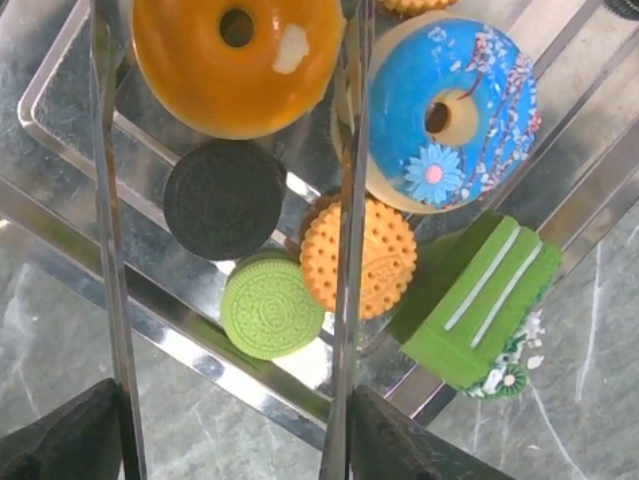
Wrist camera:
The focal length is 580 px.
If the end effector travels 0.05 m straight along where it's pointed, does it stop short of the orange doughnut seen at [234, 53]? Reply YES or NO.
YES.
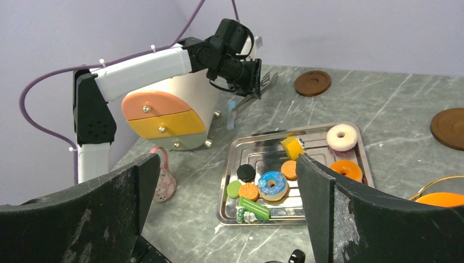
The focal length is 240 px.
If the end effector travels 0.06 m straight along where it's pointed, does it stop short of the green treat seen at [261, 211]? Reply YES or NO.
YES.
